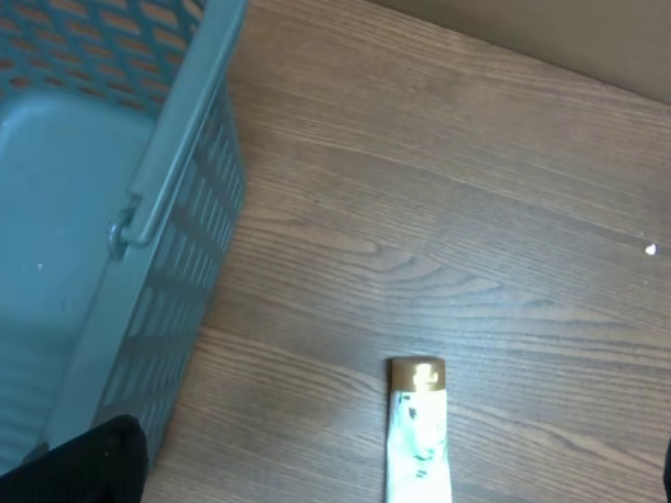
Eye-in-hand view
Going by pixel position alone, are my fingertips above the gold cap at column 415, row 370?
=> No
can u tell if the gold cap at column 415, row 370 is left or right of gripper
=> Right
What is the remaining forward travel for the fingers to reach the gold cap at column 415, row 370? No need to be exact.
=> About 0.28 meters
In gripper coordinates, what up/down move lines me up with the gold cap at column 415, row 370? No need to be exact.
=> 0.20 meters down
